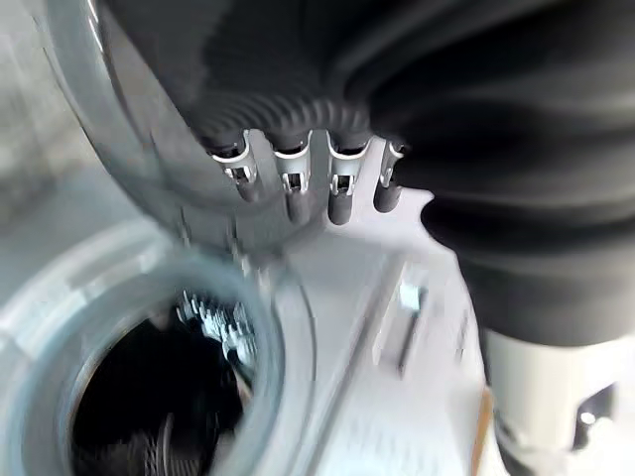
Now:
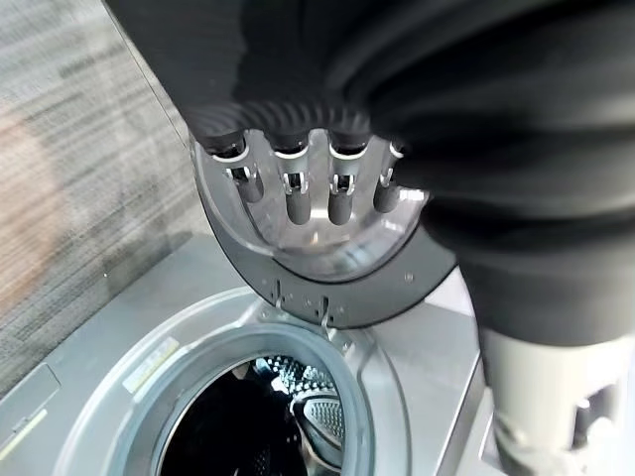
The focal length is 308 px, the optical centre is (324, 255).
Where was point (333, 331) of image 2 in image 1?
[246, 262]
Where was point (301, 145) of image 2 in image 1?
on the gripper
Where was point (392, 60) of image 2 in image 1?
on the gripper
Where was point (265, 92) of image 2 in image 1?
on the gripper
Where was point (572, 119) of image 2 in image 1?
on the gripper
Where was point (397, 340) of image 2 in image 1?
[311, 268]
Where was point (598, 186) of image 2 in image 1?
on the gripper
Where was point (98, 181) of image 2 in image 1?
out of view
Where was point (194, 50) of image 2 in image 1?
on the gripper
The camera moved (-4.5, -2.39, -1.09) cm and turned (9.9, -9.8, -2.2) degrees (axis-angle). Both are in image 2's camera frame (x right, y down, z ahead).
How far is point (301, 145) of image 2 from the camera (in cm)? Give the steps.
Match in image 1: it moves with the camera, so can't triangulate
Estimated depth ≈ 12.0 cm
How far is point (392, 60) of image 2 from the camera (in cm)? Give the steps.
Match in image 1: it moves with the camera, so can't triangulate
Estimated depth ≈ 5.6 cm
